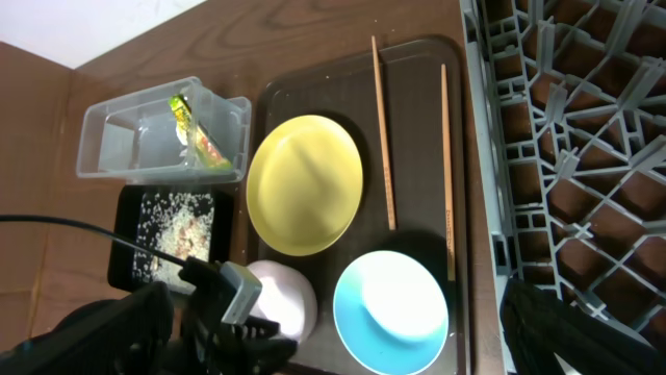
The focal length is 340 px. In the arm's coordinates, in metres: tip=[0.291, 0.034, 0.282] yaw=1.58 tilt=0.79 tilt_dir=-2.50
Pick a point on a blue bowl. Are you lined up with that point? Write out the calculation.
Blue bowl: pixel (391, 354)
Where the gripper would land if lowered vertically: (478, 268)
Offset right in the image: about -0.086 m
Offset up in the image: about -0.090 m
Image right, in the arm's axes = (cos(yaw), sin(yaw)) = (cos(1.58), sin(1.58)) = (-0.009, 1.000)
Image up, in the arm's axes = (-sin(yaw), cos(yaw)) = (-1.000, -0.009)
Move = offset right * image right + offset up * image up = -0.086 * (-0.009, 1.000) + (-0.090) * (-1.000, -0.009) = (0.091, -0.085) m
New position = tip + move = (0.291, 0.034) + (0.091, -0.085) = (0.382, -0.051) m
Length of the move = sqrt(0.091^2 + (-0.085)^2) = 0.125 m
Lined up (within 0.02 m)? 0.125 >= 0.02, so no
